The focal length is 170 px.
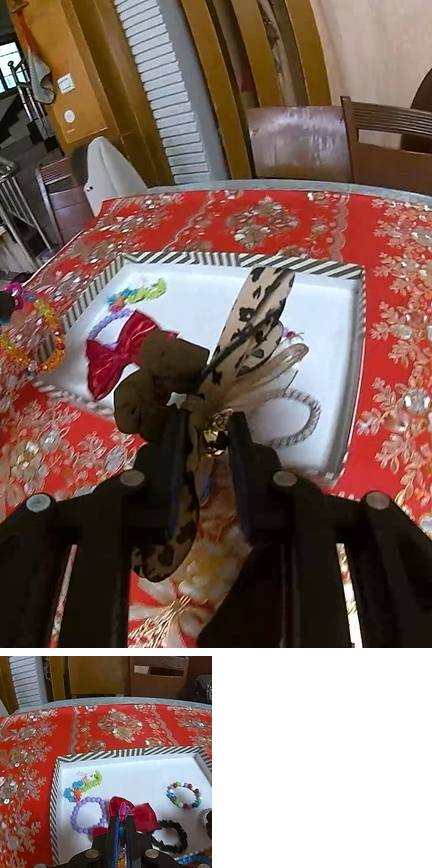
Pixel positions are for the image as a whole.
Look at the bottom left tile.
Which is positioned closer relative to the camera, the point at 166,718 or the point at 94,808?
the point at 94,808

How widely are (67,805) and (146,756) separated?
0.193 meters

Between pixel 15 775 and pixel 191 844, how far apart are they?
38.4 cm

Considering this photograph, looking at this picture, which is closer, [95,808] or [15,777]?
[95,808]

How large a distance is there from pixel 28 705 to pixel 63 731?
816mm

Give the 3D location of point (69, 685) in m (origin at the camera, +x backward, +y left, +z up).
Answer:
(-1.031, 0.255, 0.513)

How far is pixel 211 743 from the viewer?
429mm

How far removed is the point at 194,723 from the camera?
19.94 inches

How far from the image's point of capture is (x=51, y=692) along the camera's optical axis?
1161mm

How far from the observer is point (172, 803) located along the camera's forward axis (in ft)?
0.939

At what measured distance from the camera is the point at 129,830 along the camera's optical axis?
96 millimetres

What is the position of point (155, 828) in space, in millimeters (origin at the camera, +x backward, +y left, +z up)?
(-239, -76, -103)

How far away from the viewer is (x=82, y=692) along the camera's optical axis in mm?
990

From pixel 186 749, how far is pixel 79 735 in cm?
27.3

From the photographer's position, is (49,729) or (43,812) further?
(49,729)

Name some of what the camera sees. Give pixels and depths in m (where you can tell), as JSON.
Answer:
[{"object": "black scrunchie", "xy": [170, 836], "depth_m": 0.240}, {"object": "red bow", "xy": [144, 812], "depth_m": 0.253}, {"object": "multicolour bead bracelet", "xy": [183, 795]}, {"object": "purple bead bracelet", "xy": [87, 815]}]

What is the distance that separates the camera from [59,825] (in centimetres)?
25.5

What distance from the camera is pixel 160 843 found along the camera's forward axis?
0.227 meters
